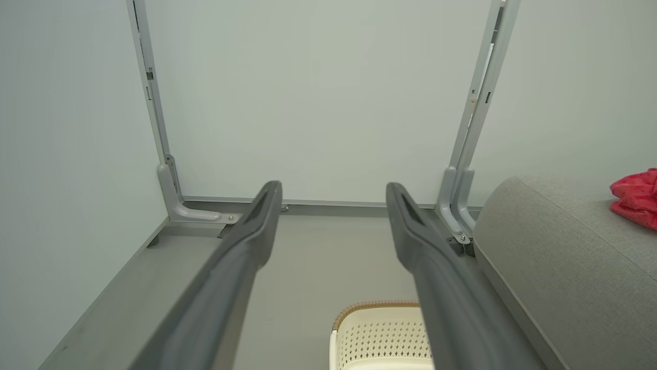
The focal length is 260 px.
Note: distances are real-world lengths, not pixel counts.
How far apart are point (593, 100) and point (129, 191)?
1404 millimetres

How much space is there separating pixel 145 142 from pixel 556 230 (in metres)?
0.96

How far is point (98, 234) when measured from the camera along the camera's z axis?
534 millimetres

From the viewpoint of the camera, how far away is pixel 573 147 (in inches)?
35.60

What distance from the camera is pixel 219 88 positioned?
30.11 inches

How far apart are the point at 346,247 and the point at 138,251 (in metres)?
0.59

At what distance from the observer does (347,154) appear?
0.89m

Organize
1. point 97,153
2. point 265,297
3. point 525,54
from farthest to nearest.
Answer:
point 525,54 > point 265,297 > point 97,153

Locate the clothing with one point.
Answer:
(643, 198)

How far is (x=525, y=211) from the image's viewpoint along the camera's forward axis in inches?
23.21

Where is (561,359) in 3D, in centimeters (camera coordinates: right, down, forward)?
(42.1, 31.5, 46.2)

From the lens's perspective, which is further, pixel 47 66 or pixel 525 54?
pixel 525 54

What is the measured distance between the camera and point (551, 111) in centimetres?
84.2

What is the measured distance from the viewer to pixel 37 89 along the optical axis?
0.39m

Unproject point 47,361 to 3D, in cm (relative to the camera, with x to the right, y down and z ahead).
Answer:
(-47.3, 29.9, 40.9)

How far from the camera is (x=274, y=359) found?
555mm

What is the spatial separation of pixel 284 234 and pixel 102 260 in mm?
494

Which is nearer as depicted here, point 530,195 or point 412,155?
point 530,195
